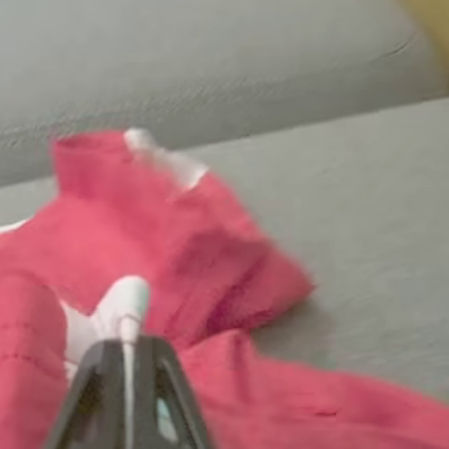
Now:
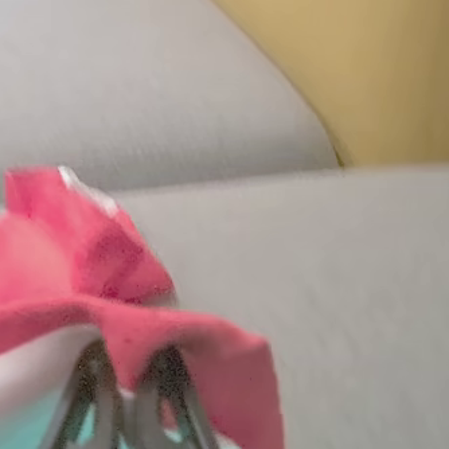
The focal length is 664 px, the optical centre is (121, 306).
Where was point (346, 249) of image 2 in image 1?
out of view
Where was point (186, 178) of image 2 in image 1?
[265, 114]
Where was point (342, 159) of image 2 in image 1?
out of view
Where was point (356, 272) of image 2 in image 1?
out of view
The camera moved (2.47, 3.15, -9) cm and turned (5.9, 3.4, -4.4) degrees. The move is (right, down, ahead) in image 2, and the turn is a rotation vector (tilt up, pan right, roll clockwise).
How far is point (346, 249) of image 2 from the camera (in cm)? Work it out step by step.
Same point in image 1: out of view, so can't triangulate
Depth ≈ 33.2 cm
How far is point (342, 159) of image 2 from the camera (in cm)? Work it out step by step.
Same point in image 1: out of view, so can't triangulate
Depth ≈ 61.1 cm
